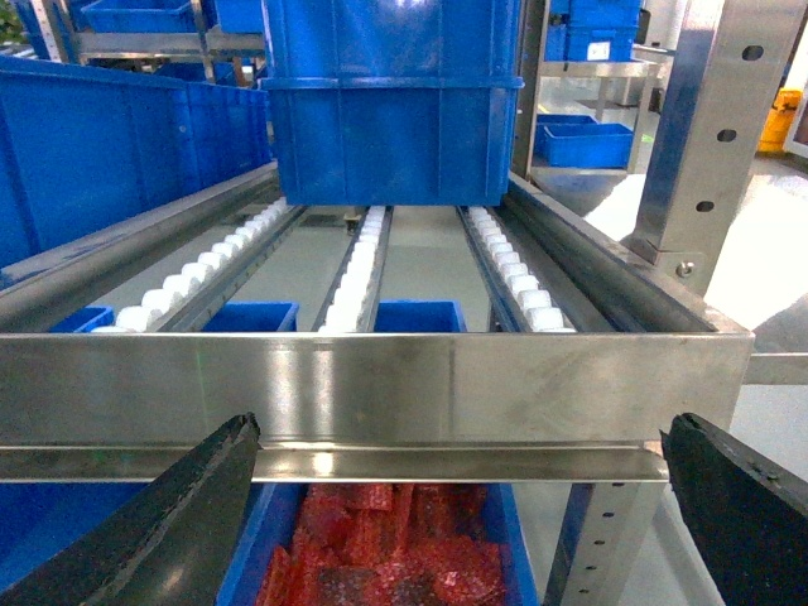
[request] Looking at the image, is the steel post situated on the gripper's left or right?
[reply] right
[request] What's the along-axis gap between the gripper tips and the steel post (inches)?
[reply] 10.8
